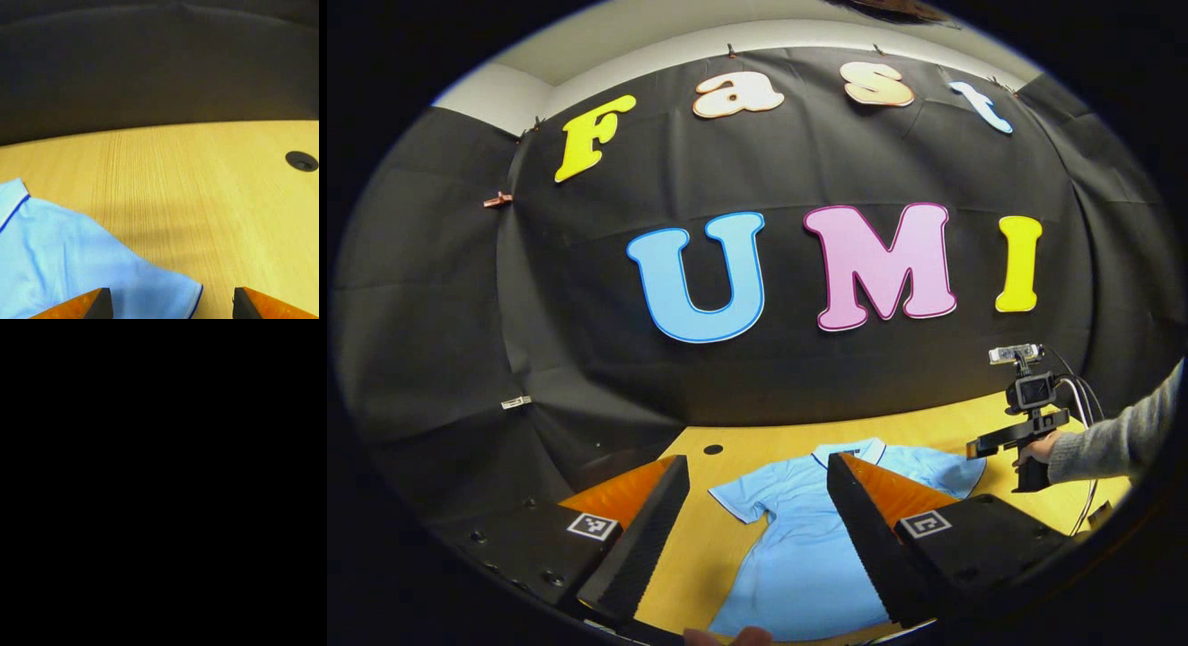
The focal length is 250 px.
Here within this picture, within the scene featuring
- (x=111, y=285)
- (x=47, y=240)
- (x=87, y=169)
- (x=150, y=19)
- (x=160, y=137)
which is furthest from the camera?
(x=160, y=137)

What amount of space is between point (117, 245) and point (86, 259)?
0.036 m

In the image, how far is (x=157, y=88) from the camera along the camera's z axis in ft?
1.234

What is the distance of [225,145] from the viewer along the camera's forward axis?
1.252ft

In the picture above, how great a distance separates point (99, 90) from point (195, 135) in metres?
0.178

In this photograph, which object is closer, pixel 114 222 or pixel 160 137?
pixel 114 222

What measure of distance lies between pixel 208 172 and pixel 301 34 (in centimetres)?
30.4

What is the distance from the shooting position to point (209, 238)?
0.239 m

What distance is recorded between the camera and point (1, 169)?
14.10 inches

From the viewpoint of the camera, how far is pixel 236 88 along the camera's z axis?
0.389 m

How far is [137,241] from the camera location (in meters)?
0.240

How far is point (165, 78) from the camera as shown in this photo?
0.363m

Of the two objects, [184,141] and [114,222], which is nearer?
[114,222]

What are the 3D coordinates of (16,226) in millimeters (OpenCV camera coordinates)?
(-177, 87, 255)

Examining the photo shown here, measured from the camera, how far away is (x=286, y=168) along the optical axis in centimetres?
32.8

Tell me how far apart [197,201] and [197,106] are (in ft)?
0.681

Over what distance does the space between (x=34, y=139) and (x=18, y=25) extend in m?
0.248

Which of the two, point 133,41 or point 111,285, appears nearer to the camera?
point 111,285

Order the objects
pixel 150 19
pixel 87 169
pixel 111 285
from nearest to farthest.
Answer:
1. pixel 111 285
2. pixel 150 19
3. pixel 87 169

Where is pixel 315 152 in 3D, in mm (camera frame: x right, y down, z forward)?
(265, -20, 360)

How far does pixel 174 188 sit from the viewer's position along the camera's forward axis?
12.08 inches

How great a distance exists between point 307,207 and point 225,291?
0.163 m

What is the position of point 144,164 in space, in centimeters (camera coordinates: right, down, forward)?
(-2.2, 0.8, 34.9)
